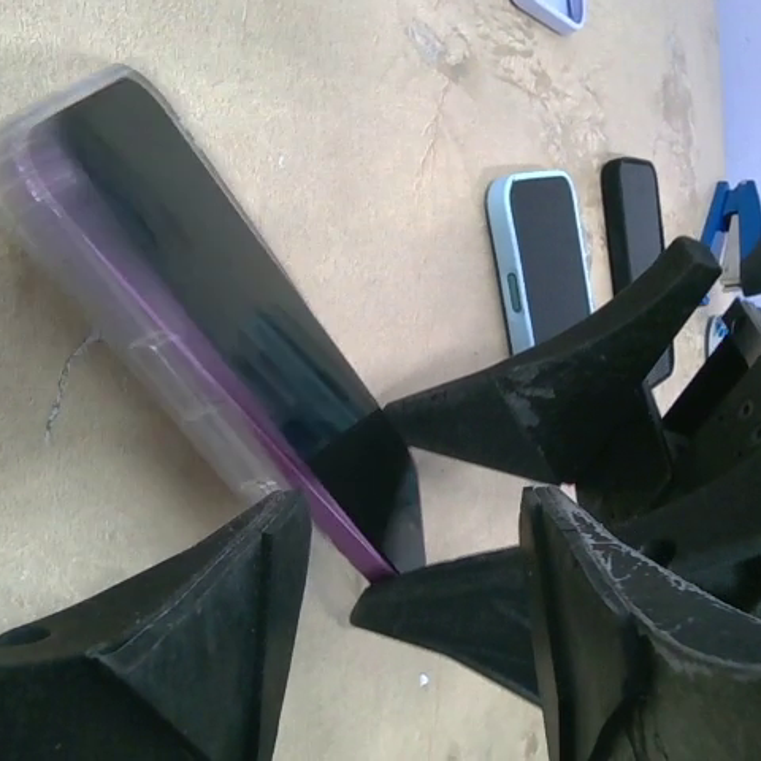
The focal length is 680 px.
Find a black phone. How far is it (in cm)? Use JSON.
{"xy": [194, 241], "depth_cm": 15.7}
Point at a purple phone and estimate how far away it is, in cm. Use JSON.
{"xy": [124, 214], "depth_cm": 13.4}
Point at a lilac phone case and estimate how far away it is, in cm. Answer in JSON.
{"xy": [54, 210], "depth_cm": 12.1}
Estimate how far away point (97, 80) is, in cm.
16.3
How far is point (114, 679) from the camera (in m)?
0.064
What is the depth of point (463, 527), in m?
0.297
